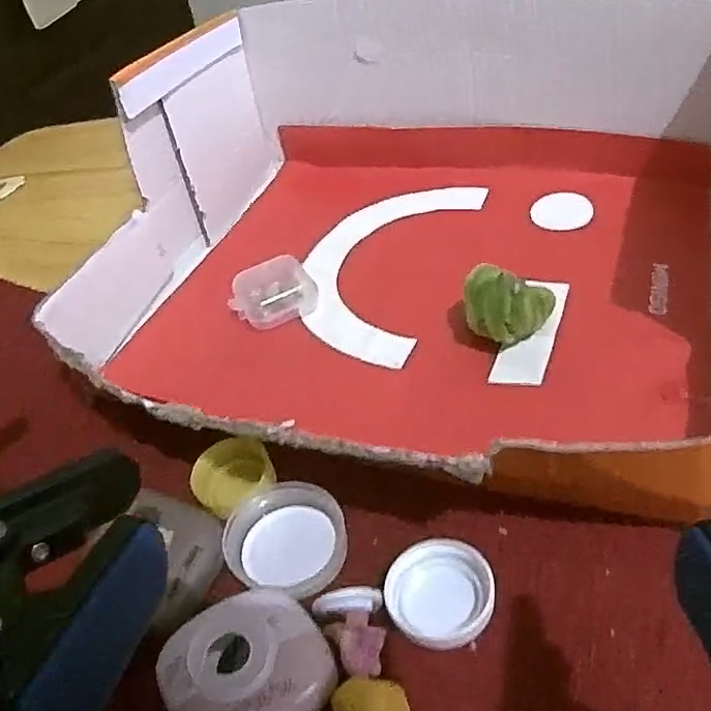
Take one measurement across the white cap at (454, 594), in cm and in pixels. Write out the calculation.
Physical size ~ 3.2 cm
Opposite edges: (384, 594), (494, 594)
Size in pixels = 494 - 384 = 110 px
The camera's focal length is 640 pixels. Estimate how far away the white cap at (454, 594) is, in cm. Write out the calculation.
Distance = focal length * physical size / size in pixels = 640 * 3.2 / 110 = 18.6 cm
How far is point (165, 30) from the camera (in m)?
1.420
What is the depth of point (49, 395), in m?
0.277
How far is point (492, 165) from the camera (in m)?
0.348
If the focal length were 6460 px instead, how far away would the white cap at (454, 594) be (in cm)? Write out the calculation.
Distance = focal length * physical size / size in pixels = 6460 * 3.2 / 110 = 187.9 cm
